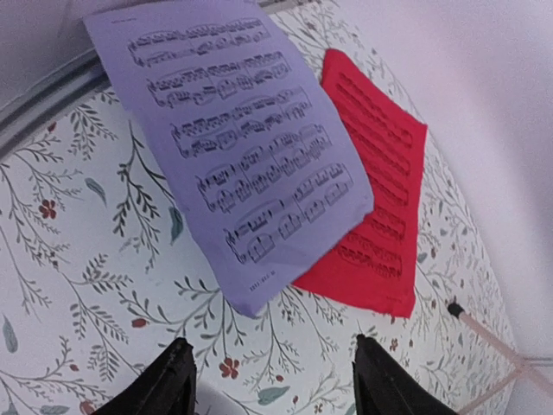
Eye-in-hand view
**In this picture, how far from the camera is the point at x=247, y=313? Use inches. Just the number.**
8.4

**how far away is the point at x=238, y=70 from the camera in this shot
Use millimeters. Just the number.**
267

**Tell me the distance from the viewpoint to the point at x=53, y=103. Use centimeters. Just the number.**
18.3

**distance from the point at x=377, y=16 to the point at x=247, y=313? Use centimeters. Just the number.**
43.7

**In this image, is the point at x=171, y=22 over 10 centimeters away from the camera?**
Yes.

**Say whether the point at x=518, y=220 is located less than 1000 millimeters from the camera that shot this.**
Yes.

